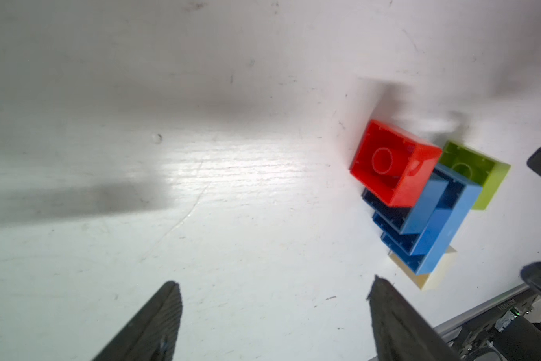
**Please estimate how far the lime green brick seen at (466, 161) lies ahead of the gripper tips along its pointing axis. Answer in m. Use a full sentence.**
Depth-wise, along the approach, the lime green brick seen at (466, 161) lies in front of the fingers by 0.084 metres.

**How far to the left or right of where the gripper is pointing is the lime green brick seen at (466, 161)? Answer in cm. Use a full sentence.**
The left/right displacement of the lime green brick seen at (466, 161) relative to the tool tip is 12.1 centimetres to the right.

